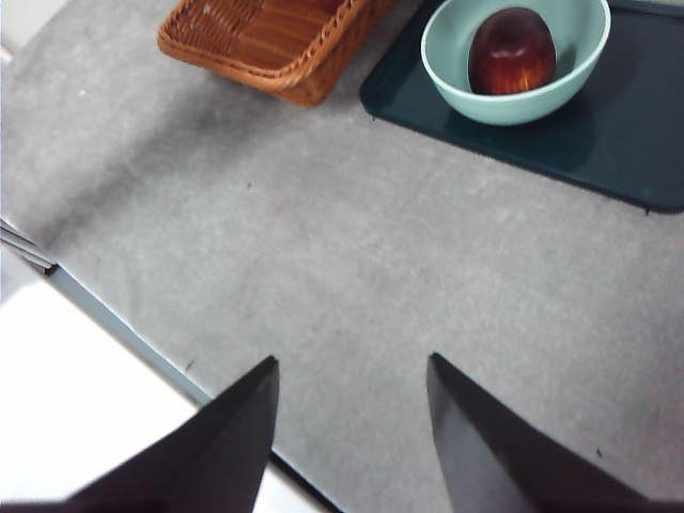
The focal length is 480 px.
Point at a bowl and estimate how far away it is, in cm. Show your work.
Position in the image: (513, 108)
Edge pixels: (423, 62), (595, 62)
Apparent span = 595 − 423 = 172 px
Real span ≈ 10.6 cm
Depth = focal length × real span / apparent span = 480 × 10.6 / 172 = 29.6 cm
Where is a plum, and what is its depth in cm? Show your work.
Position in the image: (512, 50)
Edge pixels: (469, 51), (554, 51)
Apparent span = 554 − 469 = 85 px
Real span ≈ 5.5 cm
Depth = focal length × real span / apparent span = 480 × 5.5 / 85 = 31.1 cm
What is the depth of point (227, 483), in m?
0.086
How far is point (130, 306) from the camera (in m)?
0.404
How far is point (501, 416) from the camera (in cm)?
8.9
